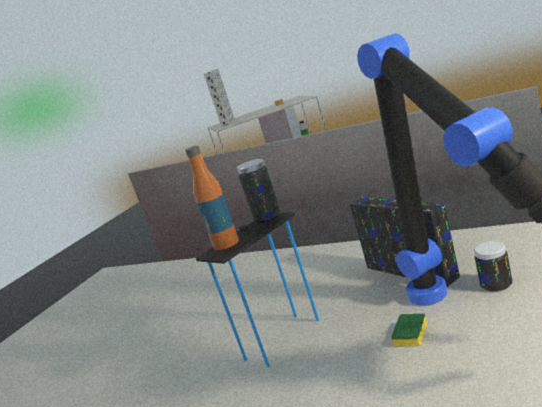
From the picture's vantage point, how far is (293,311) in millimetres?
1433

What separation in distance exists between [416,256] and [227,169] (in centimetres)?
121.4

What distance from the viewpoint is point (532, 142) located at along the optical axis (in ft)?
5.89

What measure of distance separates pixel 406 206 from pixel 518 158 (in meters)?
0.38

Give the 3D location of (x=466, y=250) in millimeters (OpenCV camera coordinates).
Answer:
(535, 129, 1496)

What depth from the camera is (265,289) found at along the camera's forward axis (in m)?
1.65

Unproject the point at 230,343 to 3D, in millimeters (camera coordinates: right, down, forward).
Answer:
(-104, 361, 1414)

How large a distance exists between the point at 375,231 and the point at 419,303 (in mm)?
253

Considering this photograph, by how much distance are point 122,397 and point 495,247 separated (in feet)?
3.12

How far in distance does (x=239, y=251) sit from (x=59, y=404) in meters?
0.65

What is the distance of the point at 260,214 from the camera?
4.274 feet

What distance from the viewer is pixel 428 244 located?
1284mm

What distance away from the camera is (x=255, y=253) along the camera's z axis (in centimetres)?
196.1

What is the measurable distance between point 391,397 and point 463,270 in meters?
0.49

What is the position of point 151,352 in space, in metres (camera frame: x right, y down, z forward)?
(-0.325, 0.406, 1.500)

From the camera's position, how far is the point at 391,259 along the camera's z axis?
1.47 metres

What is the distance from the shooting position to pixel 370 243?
4.982 feet

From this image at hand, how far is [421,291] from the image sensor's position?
1.30 meters
